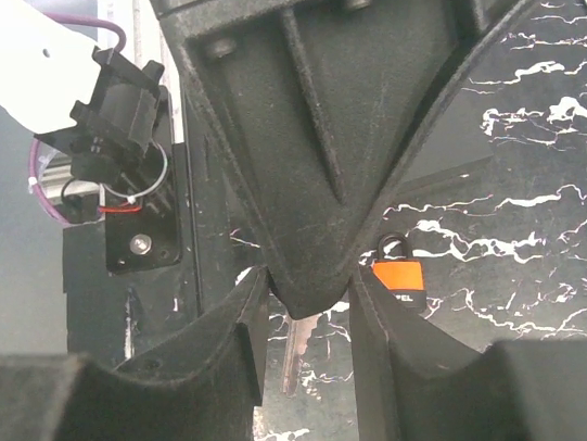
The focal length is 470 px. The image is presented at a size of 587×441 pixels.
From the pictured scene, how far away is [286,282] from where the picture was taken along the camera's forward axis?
12.4 cm

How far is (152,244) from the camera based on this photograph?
45.0cm

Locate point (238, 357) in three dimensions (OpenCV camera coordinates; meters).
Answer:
(-0.010, 0.025, 0.086)

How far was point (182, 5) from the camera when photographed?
8.5 cm

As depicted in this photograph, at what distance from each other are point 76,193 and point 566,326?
0.473 metres

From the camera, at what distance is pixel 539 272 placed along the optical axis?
0.410m

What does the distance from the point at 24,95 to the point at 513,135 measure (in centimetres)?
42.1

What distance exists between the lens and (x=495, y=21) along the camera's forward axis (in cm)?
9.3

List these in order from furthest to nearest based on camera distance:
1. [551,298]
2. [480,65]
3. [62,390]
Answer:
[480,65] → [551,298] → [62,390]

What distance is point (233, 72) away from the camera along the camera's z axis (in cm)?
9.5

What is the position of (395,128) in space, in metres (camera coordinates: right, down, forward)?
(0.024, -0.021, 0.108)

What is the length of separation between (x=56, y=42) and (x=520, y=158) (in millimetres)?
406

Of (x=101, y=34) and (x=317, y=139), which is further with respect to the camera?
(x=101, y=34)

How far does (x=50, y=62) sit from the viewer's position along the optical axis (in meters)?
0.315

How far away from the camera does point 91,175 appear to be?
386 millimetres

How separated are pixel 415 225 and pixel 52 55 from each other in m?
0.319

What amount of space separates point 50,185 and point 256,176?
1.459 ft

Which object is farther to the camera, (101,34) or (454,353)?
(101,34)

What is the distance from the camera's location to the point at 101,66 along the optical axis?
0.348m

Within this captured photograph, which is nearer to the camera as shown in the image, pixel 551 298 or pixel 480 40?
pixel 480 40

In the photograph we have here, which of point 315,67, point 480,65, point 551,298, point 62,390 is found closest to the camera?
point 62,390

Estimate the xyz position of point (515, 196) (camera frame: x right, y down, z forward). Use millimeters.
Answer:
(212, -23, 436)

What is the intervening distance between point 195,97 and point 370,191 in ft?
0.153
